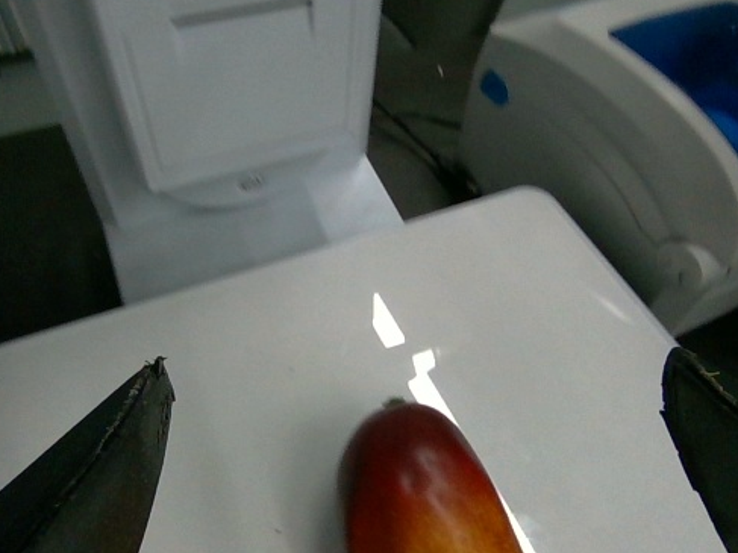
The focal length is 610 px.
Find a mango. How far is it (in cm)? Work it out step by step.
Pixel: (432, 500)
Endpoints: (341, 493), (497, 493)
Size in the image = 497 - 341 = 156 px
Physical size ~ 6.1 cm
Distance = focal length * physical size / size in the image = 610 * 6.1 / 156 = 23.9 cm
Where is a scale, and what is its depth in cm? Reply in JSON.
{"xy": [238, 371], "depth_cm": 32.6}
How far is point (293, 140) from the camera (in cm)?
34.9
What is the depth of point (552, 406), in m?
0.326
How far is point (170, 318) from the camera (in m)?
0.344
